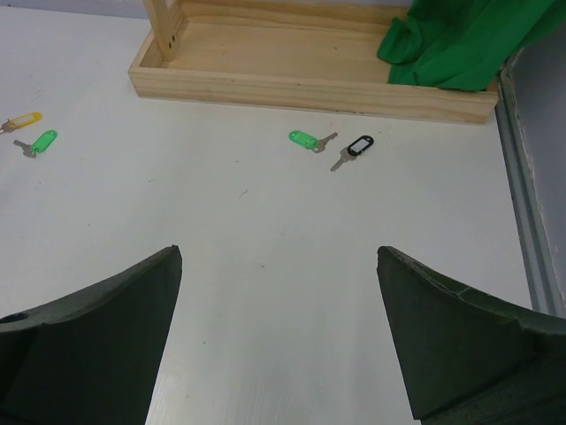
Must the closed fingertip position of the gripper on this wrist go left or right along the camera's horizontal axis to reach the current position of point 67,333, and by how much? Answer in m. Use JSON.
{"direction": "left", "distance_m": 0.043}

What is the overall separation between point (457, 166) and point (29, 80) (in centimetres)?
73.4

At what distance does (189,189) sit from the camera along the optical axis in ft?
1.582

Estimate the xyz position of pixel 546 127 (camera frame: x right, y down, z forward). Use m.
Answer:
(0.382, -0.125, 0.495)

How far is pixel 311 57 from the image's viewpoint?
0.621m

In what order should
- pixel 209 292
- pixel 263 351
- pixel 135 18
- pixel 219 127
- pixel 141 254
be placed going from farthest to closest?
1. pixel 135 18
2. pixel 219 127
3. pixel 141 254
4. pixel 209 292
5. pixel 263 351

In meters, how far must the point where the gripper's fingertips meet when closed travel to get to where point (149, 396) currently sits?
0.071

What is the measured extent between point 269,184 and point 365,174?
0.451 feet

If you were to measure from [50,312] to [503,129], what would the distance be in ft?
2.045

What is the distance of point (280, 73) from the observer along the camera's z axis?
602 millimetres

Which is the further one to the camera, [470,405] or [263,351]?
[263,351]

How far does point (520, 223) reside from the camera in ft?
1.479

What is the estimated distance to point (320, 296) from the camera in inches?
15.84

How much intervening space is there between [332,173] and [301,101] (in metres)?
0.137

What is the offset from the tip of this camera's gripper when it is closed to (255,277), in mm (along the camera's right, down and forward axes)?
(-31, 60, 266)

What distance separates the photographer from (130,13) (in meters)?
0.708

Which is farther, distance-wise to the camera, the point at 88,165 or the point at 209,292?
the point at 88,165

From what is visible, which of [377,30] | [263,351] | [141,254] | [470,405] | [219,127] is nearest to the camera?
[470,405]

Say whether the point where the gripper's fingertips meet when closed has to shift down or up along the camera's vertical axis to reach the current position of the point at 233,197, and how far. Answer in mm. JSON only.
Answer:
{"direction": "up", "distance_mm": 38}

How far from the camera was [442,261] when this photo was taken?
422 millimetres

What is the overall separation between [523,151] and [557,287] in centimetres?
21.2

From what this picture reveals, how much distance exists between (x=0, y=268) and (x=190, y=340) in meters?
0.264

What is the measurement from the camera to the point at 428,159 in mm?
502

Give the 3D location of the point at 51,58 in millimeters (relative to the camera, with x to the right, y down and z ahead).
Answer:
(-433, -290, 640)

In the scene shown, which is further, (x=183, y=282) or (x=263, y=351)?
(x=183, y=282)

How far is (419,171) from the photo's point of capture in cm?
49.2

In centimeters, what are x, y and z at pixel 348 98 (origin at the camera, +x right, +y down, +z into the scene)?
(10.1, -17.6, 52.7)
